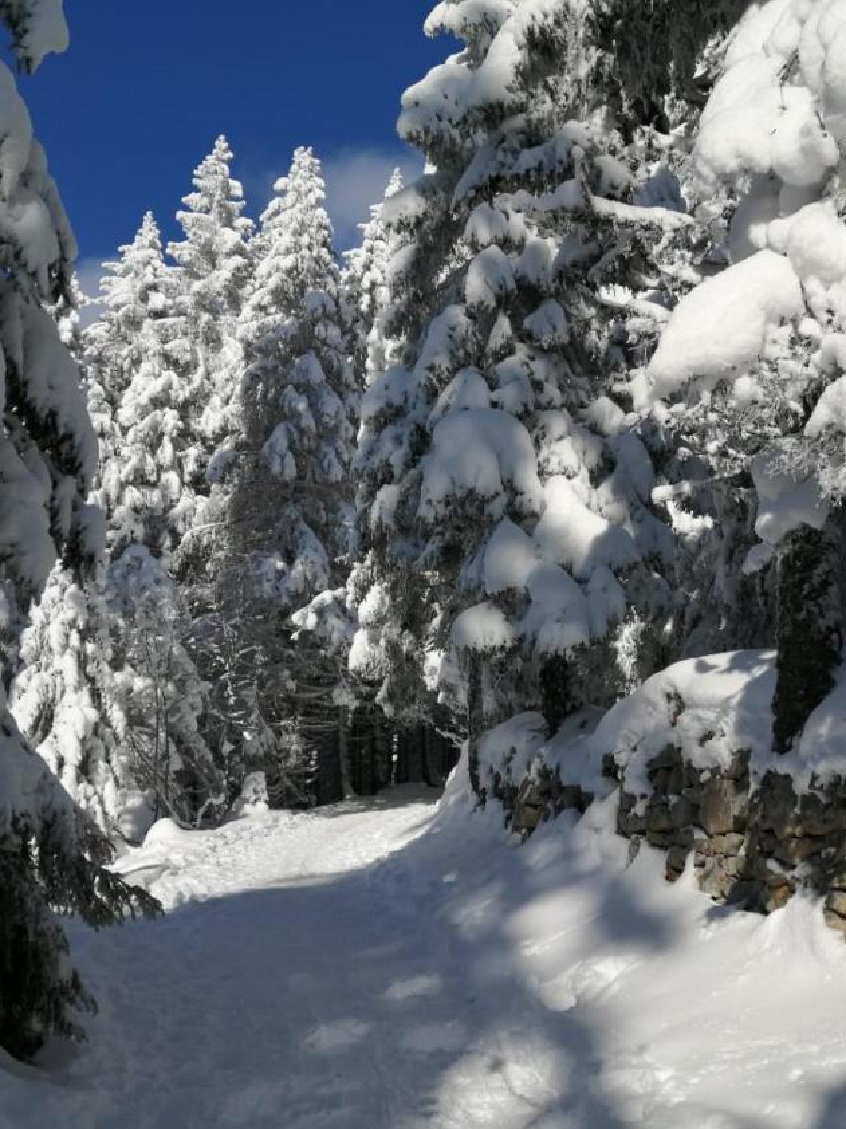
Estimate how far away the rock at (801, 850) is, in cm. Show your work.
Opposite edges: (773, 853), (822, 851)
Real size ≈ 33.8 cm
Size in pixels = √((822 - 773)² + (853 - 851)²) = 49 px
Focal length ≈ 1010 px
Depth = focal length · real size / size in pixels = 1010 · 33.8 / 49 = 696.7 cm
